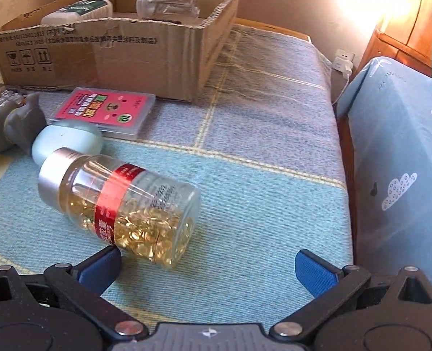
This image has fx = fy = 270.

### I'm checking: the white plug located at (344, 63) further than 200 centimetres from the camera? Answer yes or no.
no

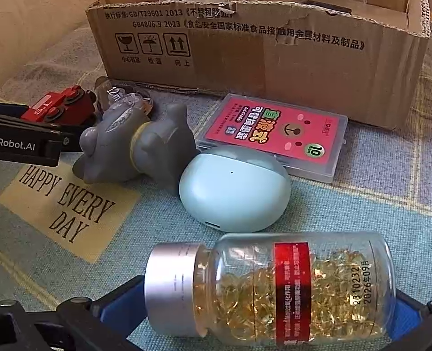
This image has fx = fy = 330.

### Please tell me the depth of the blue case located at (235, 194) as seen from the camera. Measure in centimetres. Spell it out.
sixteen centimetres

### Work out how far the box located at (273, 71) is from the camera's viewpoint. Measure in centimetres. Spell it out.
twenty-one centimetres

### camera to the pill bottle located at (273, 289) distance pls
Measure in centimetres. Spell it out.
ten centimetres

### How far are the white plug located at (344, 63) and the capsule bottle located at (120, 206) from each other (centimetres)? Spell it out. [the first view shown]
one hundred twenty centimetres

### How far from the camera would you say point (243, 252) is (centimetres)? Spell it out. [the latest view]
eleven centimetres

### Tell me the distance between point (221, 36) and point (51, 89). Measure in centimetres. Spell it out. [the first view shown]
twenty centimetres

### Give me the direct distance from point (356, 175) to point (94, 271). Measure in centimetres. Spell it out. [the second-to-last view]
eighty-four centimetres

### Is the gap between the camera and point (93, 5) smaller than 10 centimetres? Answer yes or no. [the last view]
no

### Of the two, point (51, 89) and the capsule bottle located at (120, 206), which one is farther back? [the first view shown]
point (51, 89)

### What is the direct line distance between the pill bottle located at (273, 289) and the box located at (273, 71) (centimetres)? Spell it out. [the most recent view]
fifteen centimetres

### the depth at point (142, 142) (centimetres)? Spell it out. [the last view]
eighteen centimetres

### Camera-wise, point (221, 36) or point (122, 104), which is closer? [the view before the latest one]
point (122, 104)

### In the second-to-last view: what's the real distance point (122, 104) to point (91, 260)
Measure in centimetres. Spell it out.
sixteen centimetres

